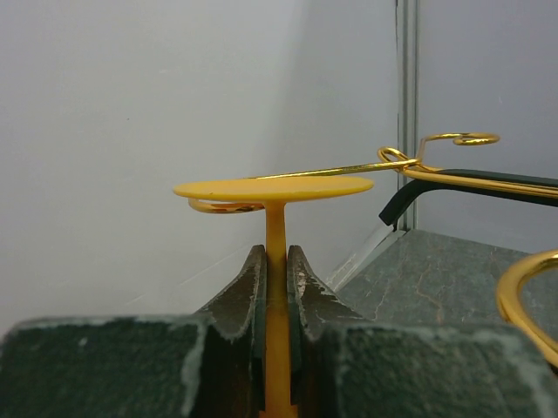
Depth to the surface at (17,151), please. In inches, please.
approximately 9.2 inches
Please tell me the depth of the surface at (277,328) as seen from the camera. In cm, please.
approximately 11.6 centimeters
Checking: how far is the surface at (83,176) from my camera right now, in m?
approximately 0.264 meters
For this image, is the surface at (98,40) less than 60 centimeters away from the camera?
yes
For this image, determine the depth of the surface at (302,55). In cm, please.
approximately 42.6 centimeters
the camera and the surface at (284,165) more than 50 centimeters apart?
no
